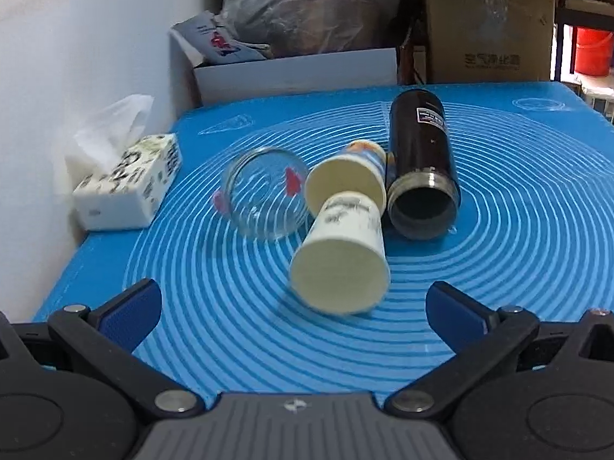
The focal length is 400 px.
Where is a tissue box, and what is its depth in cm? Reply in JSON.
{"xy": [129, 180], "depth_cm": 40.1}
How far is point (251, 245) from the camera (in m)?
0.371
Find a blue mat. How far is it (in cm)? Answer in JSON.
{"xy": [537, 245], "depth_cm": 30.5}
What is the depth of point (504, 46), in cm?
64.0
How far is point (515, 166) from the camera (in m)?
0.410
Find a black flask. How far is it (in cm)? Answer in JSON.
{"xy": [421, 164], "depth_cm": 32.8}
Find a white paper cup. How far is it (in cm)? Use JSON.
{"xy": [344, 250], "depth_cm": 26.4}
